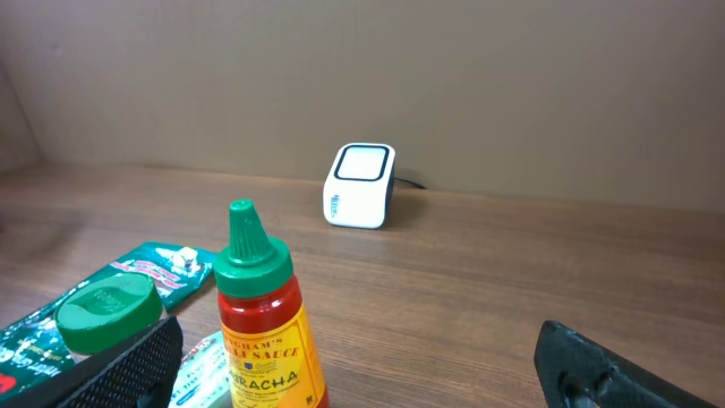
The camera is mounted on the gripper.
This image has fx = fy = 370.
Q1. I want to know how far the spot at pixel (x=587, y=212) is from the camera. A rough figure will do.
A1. About 22 inches.

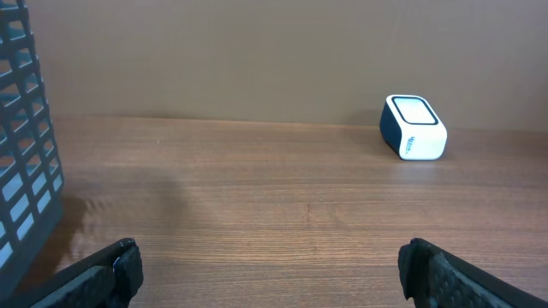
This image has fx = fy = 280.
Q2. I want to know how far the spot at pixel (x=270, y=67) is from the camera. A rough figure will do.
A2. About 23 inches.

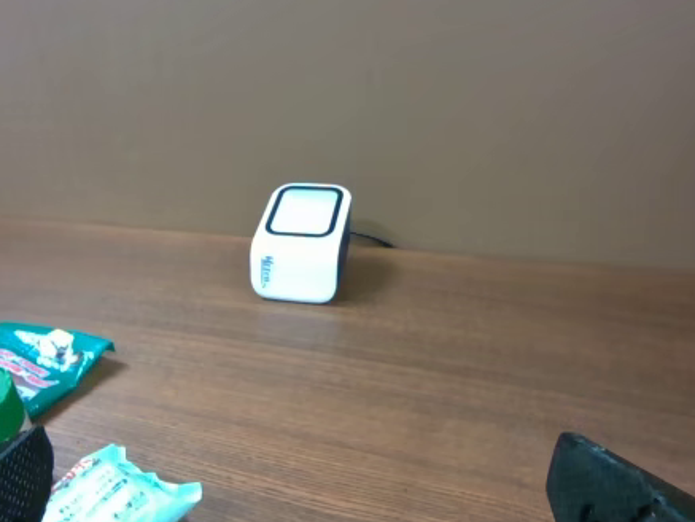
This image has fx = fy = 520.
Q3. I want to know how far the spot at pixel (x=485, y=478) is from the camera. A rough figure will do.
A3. About 13 inches.

